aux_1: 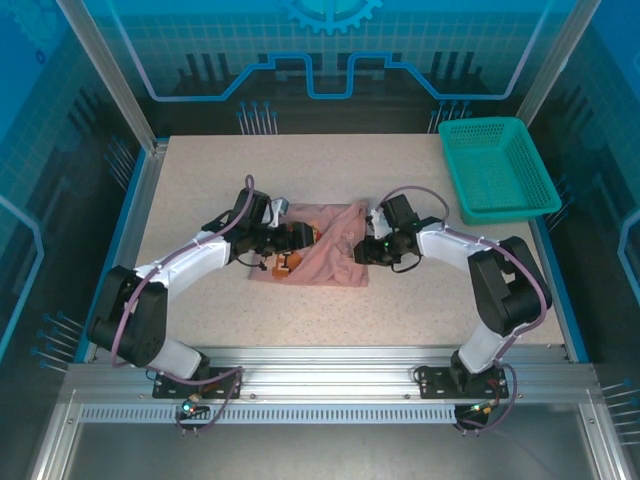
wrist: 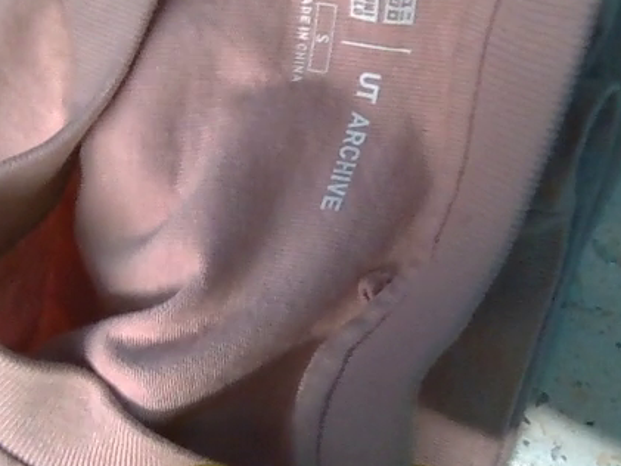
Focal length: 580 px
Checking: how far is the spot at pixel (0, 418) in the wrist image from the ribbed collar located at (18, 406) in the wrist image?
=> They're about 0.5 centimeters apart.
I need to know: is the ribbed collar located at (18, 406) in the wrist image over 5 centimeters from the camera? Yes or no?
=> Yes.
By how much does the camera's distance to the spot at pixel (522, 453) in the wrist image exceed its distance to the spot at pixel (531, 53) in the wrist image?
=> 2.6 centimeters behind.
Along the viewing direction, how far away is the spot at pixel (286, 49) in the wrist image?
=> Close to 10.0 centimeters.
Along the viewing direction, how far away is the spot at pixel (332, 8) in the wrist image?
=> That's 9.8 centimeters.
